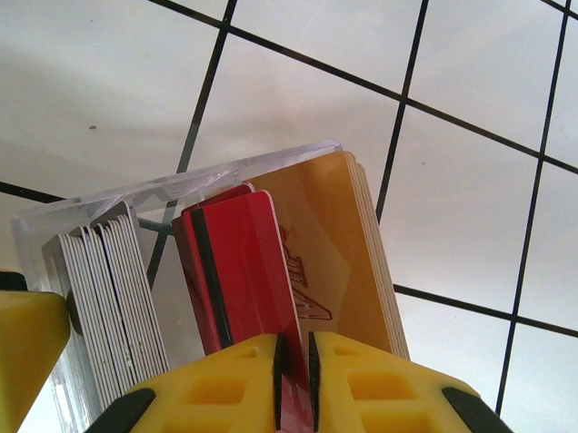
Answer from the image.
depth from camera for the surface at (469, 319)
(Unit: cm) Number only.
20

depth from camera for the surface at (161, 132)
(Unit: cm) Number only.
16

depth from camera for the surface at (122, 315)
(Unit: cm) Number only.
10

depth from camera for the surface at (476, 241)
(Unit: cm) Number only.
20

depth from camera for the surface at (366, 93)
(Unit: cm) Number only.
19

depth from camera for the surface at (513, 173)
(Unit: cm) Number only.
21

